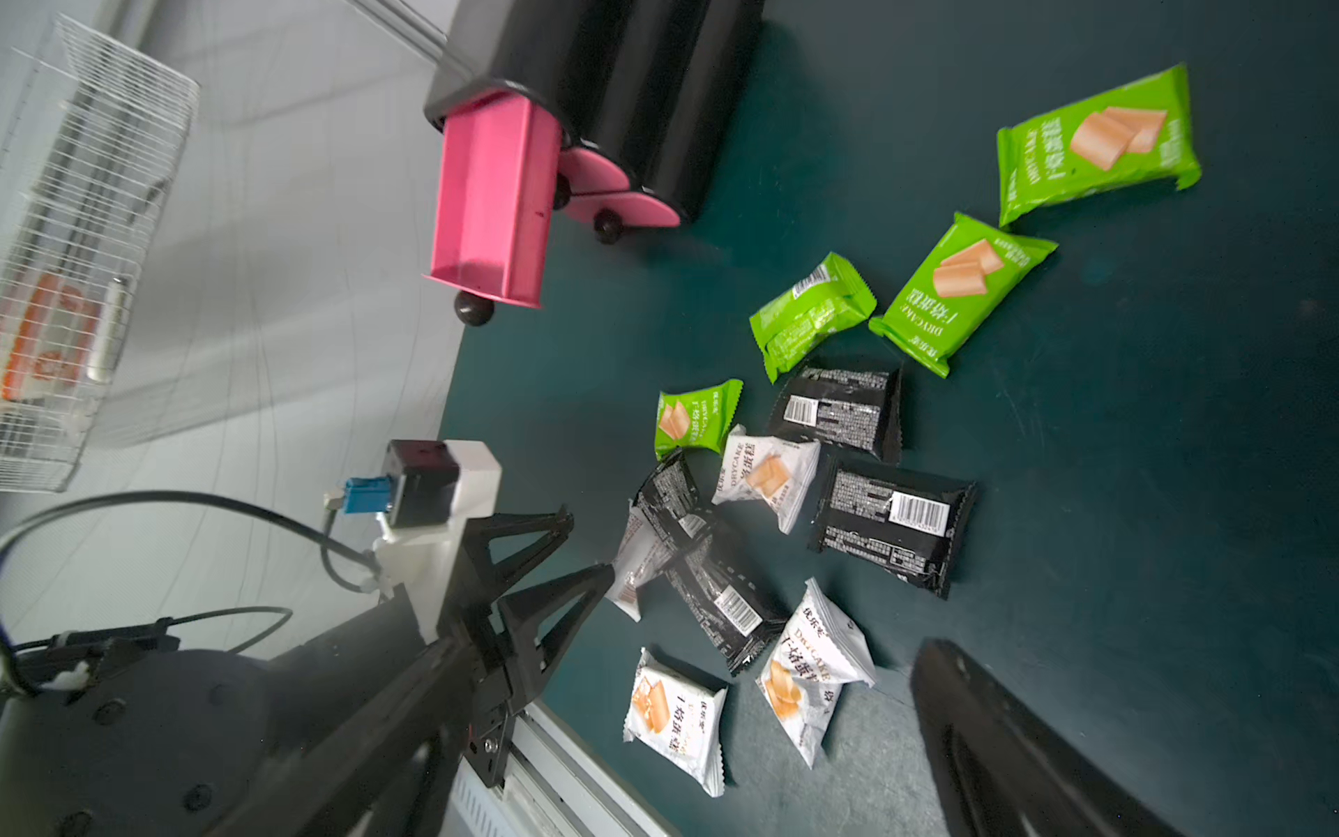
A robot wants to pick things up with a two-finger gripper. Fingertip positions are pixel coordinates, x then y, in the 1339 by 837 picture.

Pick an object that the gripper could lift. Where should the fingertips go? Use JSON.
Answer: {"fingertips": [[777, 619], [857, 716]]}

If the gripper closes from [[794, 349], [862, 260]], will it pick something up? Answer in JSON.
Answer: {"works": false, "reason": "finger_hits_object"}

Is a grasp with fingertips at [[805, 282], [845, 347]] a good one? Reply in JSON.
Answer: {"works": true}

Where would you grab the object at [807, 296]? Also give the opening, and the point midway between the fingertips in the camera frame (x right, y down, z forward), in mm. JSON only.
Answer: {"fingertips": [[838, 239], [845, 359]], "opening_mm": 82, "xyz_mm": [105, -69, 310]}

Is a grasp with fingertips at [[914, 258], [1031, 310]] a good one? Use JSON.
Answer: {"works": true}

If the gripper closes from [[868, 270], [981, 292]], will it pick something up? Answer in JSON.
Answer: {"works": false, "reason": "finger_hits_object"}

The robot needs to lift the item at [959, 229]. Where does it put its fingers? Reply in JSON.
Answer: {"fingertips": [[907, 269], [1016, 324]]}

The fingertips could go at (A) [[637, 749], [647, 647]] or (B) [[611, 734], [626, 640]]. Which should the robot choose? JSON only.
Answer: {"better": "A", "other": "misses"}

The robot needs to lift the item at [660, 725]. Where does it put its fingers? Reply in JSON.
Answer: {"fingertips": [[672, 772], [683, 657]]}

